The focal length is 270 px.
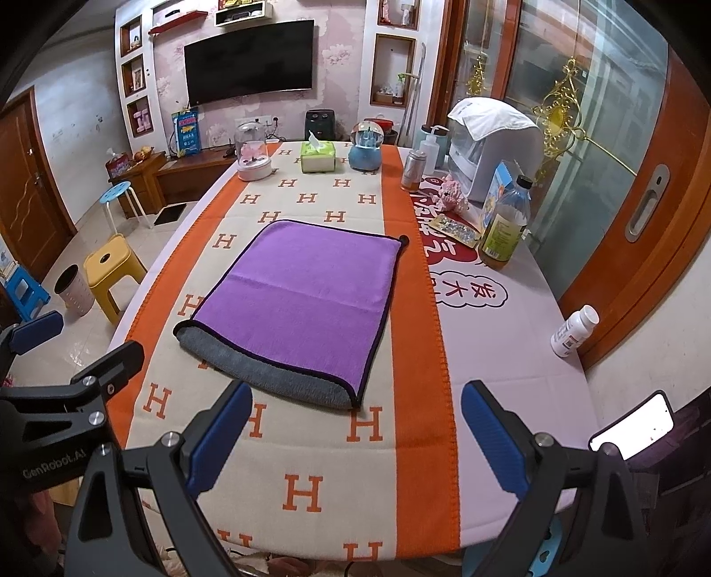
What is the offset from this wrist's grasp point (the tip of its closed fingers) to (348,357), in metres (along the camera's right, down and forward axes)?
(-0.013, 0.034, 0.236)

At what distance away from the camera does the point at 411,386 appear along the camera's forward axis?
0.348 m

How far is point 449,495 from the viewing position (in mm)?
255

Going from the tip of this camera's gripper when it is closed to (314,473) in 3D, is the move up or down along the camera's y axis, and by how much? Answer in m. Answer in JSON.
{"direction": "down", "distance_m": 0.159}

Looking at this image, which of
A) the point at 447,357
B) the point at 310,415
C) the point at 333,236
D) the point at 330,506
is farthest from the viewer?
the point at 333,236

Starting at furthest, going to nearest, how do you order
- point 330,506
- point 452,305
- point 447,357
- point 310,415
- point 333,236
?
point 333,236 → point 452,305 → point 447,357 → point 310,415 → point 330,506

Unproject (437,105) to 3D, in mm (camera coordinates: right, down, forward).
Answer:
(481, -1186, 1246)

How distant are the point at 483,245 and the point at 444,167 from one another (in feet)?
1.587

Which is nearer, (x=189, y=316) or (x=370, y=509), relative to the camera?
(x=370, y=509)

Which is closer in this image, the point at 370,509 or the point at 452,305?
the point at 370,509

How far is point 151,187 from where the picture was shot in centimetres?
171.3

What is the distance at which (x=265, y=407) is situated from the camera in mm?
316

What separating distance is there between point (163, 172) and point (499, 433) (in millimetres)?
2644

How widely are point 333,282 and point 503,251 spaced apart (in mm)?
336

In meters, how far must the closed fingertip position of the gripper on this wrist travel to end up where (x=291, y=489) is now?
0.228

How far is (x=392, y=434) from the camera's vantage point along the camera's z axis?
0.305 meters

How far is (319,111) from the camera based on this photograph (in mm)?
1644

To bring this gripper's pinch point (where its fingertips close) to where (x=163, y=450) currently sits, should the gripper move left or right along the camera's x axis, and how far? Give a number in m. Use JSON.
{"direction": "left", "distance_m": 0.062}

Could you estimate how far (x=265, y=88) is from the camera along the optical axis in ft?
5.022

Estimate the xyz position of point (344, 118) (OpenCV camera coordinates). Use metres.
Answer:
(-0.100, -1.510, 1.821)

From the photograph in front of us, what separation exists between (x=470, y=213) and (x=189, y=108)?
2480 millimetres

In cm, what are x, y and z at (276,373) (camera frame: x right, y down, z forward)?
(-10.3, 8.7, 33.1)

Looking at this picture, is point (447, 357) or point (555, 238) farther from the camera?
point (555, 238)

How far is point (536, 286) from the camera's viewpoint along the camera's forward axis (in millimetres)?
496

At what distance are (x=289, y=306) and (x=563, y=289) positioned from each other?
66.8cm

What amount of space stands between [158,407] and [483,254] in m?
0.637

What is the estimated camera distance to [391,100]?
1.652 m
